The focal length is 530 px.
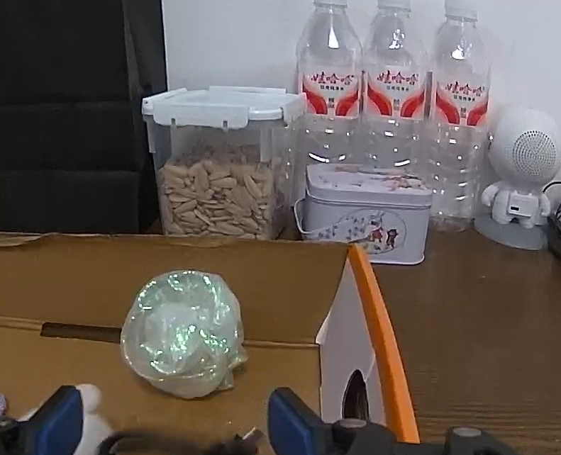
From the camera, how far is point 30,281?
303 mm

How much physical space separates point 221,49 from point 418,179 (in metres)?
0.234

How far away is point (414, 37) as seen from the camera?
0.478m

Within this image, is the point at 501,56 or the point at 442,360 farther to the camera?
the point at 501,56

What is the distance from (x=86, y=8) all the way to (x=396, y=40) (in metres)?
0.281

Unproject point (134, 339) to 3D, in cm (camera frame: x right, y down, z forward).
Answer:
(-7.1, 5.4, 24.7)

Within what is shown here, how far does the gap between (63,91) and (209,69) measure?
0.160 metres

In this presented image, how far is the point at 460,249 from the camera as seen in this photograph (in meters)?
0.483

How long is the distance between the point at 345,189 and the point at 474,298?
0.444 feet

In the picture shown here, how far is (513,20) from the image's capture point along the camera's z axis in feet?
1.603

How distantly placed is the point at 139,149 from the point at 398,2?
0.922 feet

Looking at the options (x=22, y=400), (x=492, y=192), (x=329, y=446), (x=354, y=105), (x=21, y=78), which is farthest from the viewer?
(x=492, y=192)

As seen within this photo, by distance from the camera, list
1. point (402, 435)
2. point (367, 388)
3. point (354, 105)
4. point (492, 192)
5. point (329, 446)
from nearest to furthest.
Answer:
point (329, 446)
point (402, 435)
point (367, 388)
point (354, 105)
point (492, 192)

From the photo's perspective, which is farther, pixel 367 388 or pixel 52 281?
pixel 52 281

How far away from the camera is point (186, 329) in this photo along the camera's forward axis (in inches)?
9.58

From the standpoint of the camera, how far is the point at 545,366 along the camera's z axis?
1.027 feet

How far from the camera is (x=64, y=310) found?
31.1 cm

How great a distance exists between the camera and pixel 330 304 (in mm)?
306

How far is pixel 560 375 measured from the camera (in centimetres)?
30.4

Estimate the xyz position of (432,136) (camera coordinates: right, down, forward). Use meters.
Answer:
(0.147, -0.087, 0.487)

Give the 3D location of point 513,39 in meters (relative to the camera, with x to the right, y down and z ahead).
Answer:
(0.252, -0.199, 0.496)

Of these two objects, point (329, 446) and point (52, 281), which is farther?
point (52, 281)

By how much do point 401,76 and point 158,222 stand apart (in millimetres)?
268
